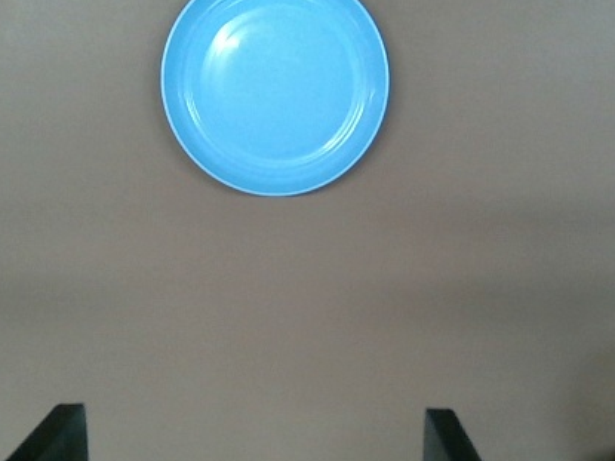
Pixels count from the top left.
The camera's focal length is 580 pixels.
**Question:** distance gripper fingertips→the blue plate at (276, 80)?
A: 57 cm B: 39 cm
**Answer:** B

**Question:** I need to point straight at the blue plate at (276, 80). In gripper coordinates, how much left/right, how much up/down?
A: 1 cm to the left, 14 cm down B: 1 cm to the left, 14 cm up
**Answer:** B

